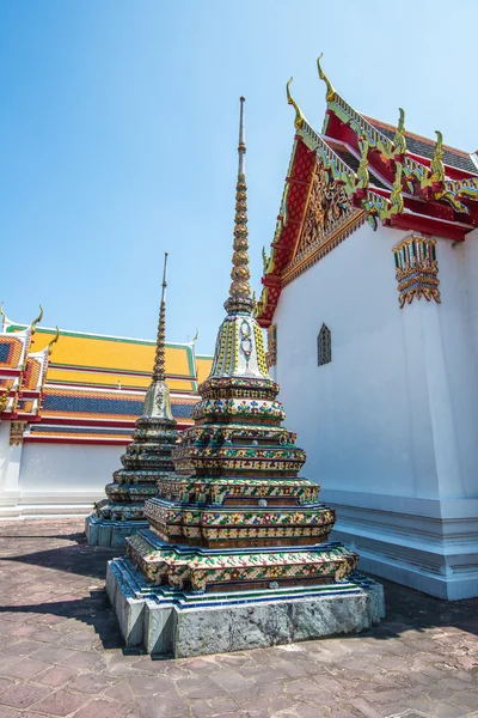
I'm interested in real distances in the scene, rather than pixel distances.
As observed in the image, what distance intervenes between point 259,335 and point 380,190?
283cm

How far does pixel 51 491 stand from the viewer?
1375 centimetres

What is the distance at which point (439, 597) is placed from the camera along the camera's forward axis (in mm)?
4754

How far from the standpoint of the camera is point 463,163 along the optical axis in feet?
26.1

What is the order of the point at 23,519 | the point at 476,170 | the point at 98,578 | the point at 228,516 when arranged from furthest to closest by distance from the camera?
the point at 23,519 > the point at 476,170 > the point at 98,578 > the point at 228,516

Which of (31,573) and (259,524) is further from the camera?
(31,573)

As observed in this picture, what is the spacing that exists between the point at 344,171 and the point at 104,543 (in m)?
7.10

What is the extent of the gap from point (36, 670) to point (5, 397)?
11126mm

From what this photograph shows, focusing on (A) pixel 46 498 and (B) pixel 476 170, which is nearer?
(B) pixel 476 170

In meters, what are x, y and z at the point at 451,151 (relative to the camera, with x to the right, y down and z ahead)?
(3.90, -3.82, 8.59)

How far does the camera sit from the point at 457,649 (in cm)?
337

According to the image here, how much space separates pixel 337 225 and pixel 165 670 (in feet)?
22.5

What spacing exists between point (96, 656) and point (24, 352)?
12.5 meters

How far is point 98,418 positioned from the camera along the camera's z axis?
1501 cm

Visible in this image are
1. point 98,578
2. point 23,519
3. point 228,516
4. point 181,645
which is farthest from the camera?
point 23,519

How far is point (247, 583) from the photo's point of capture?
138 inches

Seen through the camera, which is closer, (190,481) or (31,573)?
(190,481)

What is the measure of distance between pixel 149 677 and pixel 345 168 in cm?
673

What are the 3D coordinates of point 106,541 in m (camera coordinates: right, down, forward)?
(-2.22, 3.06, 7.84)

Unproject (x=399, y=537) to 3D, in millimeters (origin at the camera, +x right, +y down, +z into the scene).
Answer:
(1915, 2129, 5562)

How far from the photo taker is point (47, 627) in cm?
371

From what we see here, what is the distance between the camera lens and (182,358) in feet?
63.3

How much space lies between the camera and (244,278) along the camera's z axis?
507 centimetres
